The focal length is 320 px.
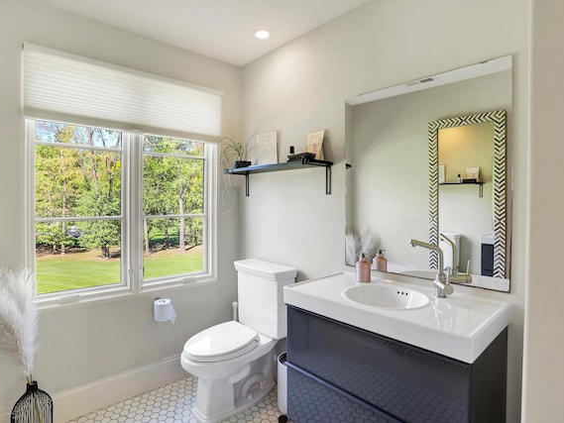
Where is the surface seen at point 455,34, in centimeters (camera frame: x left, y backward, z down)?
(-87, -164, -89)

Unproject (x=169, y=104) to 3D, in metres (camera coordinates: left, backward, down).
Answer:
(0.88, -2.44, -0.83)

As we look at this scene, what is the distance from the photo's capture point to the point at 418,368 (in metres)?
1.30

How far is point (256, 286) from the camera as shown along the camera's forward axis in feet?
7.89

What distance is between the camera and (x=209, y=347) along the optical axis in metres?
2.00

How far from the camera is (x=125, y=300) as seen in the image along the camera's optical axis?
2284 mm

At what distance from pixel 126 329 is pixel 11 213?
3.50 ft

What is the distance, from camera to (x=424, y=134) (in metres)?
1.80

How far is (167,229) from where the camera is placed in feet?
8.46

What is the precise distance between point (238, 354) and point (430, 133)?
1728 mm

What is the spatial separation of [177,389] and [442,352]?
199cm

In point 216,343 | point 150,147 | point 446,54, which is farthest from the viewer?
point 150,147

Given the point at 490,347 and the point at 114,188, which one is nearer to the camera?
the point at 490,347

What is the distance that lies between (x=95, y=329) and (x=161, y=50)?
6.88 feet

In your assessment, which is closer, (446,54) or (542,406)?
(542,406)

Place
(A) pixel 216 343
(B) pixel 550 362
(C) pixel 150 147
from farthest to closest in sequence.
(C) pixel 150 147
(A) pixel 216 343
(B) pixel 550 362

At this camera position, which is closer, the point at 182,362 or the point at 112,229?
the point at 182,362

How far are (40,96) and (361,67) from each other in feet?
6.54

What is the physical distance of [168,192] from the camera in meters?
2.57

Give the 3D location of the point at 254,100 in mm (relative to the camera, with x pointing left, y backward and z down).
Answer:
(244, -2758, -961)

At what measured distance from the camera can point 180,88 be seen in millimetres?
2503

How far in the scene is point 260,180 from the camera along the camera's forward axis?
2.72m

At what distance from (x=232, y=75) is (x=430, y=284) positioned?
230 centimetres
